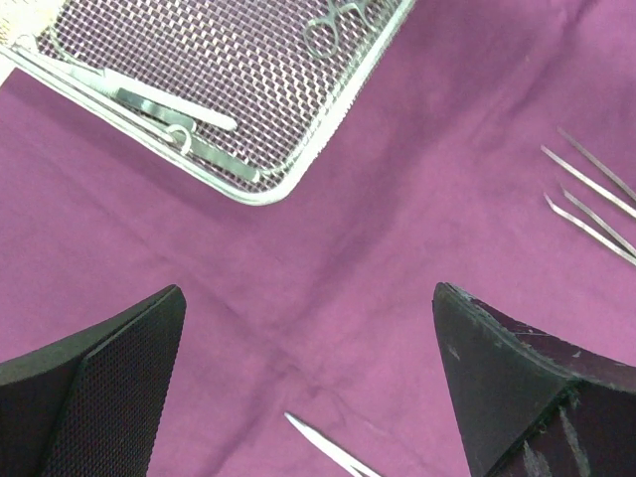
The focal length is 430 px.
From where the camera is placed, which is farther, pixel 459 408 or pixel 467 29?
pixel 467 29

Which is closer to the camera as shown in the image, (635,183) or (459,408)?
(459,408)

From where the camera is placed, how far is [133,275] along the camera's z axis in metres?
0.309

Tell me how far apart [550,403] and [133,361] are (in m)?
0.091

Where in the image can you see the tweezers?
[615,246]

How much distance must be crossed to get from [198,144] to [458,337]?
234mm

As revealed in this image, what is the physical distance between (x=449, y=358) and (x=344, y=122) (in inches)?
8.45

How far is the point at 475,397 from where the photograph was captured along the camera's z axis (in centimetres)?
11.2

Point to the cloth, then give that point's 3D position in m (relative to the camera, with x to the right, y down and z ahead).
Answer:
(327,258), at (0.006, 0.015, 0.307)

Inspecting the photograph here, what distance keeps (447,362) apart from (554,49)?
27.6 cm

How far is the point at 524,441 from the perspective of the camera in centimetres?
8.7

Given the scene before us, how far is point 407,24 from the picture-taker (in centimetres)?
30.9

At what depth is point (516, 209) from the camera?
12.03 inches

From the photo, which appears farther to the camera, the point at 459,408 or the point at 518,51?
the point at 518,51

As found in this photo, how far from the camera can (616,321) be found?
0.303 m

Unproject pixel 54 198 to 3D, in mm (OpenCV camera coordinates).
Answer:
(-195, -30, 311)

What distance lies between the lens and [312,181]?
30.8 cm

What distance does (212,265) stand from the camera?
0.308m

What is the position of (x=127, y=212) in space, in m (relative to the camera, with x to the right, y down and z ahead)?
(-0.139, -0.019, 0.310)
